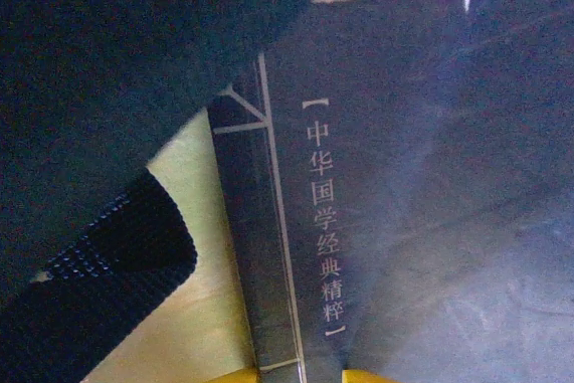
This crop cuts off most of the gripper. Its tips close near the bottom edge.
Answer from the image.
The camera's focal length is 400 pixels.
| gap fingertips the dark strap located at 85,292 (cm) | 5.4 |
